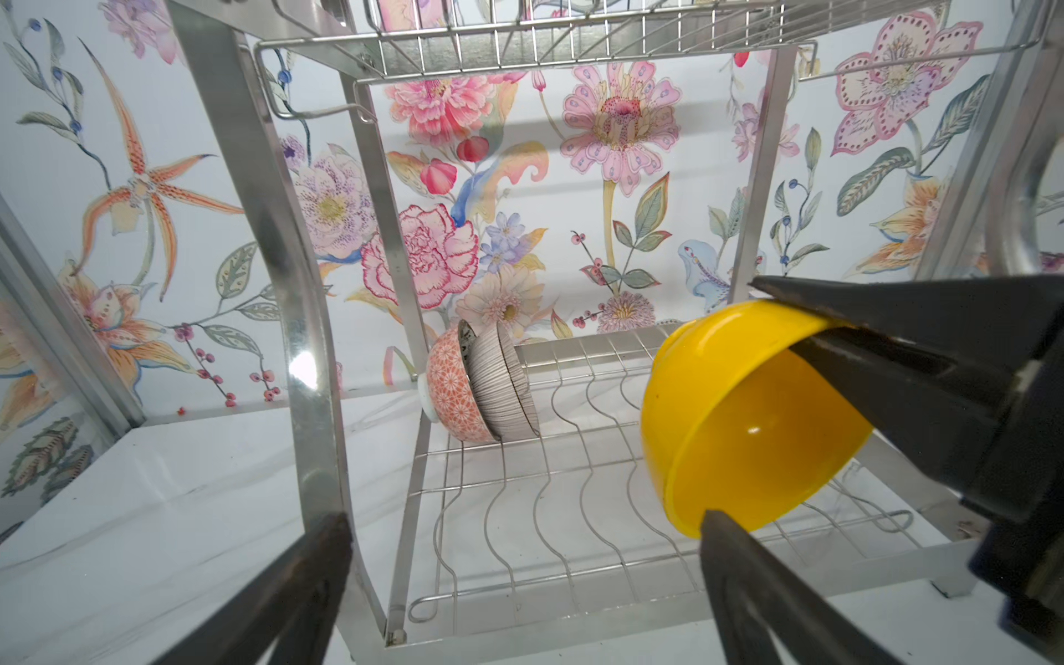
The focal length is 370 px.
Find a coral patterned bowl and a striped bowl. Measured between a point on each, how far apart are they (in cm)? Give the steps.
Coral patterned bowl: pixel (455, 385), depth ≈ 31.3 cm
Striped bowl: pixel (506, 385), depth ≈ 31.2 cm
Offset in the image plane ≈ 4.3 cm
Depth offset = 31.3 − 31.2 = 0.1 cm
Distance = √(offset in the image plane² + depth offset²) = √(4.3² + 0.1²) = 4.3 cm
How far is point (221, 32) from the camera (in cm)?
13.7
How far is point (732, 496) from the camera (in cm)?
17.4
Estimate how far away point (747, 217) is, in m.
0.397
